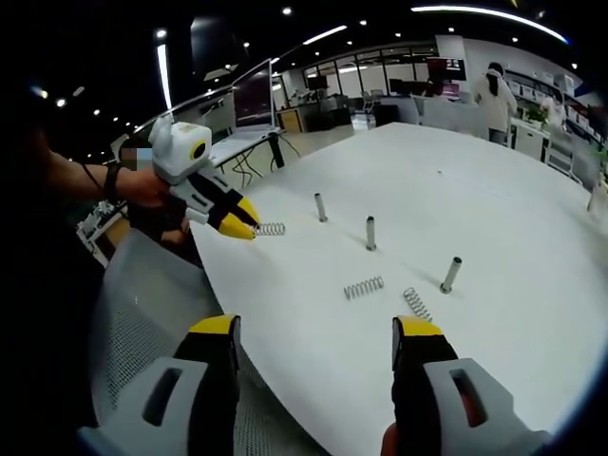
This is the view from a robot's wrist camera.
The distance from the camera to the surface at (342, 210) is 41 centimeters.
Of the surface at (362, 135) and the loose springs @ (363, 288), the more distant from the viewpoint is the surface at (362, 135).
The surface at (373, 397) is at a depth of 14 centimeters.
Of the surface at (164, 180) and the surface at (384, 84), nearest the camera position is the surface at (164, 180).
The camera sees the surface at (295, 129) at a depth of 487 centimeters.
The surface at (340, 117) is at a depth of 461 centimeters.
